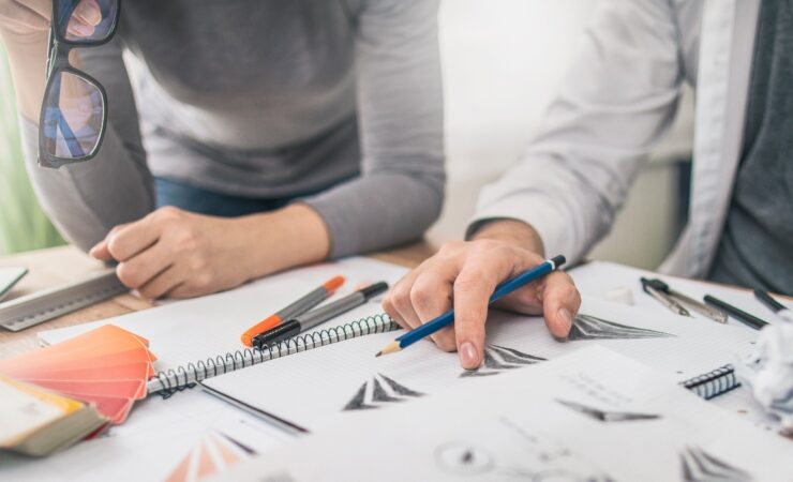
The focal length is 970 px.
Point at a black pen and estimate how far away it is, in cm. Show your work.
Position in the image: (318, 316)
Edge pixels: (253, 345), (387, 285)
Size in the image = sqrt((387 - 253)^2 + (345 - 285)^2) = 147 px
Real size: about 11.4 cm
Distance from the camera = focal length * real size / size in the image = 970 * 11.4 / 147 = 75.2 cm
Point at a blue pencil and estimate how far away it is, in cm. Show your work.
Position in the image: (494, 297)
Edge pixels: (376, 355), (563, 258)
Size in the image = sqrt((563 - 376)^2 + (355 - 258)^2) = 211 px
Real size: about 14.7 cm
Distance from the camera = focal length * real size / size in the image = 970 * 14.7 / 211 = 67.6 cm
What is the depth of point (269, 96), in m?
1.053
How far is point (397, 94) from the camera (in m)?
1.069
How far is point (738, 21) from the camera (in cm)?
92.0
